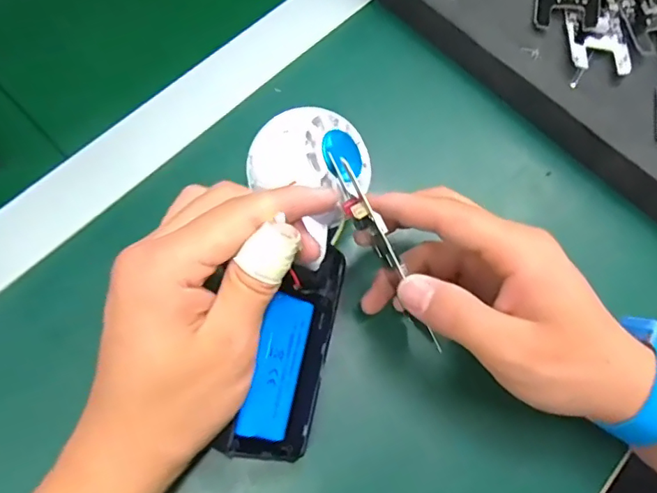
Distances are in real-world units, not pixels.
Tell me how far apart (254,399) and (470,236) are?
0.403 feet

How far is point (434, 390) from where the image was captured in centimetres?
28.7

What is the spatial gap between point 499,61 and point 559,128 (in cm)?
5.6

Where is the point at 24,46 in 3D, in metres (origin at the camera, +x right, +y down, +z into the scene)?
(-0.208, -0.137, 0.359)

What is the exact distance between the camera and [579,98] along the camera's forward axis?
32.9 cm

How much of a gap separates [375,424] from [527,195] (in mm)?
168

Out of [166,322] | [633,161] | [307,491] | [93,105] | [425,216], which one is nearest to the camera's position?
[166,322]

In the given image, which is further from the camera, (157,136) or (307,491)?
(157,136)

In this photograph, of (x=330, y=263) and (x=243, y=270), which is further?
(x=330, y=263)

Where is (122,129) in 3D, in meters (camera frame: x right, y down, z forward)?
(-0.125, -0.071, 0.320)

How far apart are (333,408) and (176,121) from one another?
0.660 ft

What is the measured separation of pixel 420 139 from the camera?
33.9 centimetres

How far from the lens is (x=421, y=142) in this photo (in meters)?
0.34

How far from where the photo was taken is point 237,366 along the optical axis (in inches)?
7.98

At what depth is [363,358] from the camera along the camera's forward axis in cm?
29.0

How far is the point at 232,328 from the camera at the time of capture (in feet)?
0.67

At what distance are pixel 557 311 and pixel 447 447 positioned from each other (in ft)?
0.34

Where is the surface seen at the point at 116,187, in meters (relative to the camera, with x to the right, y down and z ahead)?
(-0.126, -0.035, 0.312)

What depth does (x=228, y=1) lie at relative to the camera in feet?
1.34

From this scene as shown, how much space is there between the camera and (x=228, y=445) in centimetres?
22.7

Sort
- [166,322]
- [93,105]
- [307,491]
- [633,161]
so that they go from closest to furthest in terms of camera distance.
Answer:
[166,322] < [307,491] < [633,161] < [93,105]

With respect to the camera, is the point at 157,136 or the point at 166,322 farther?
the point at 157,136

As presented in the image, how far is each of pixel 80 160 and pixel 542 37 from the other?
0.30m
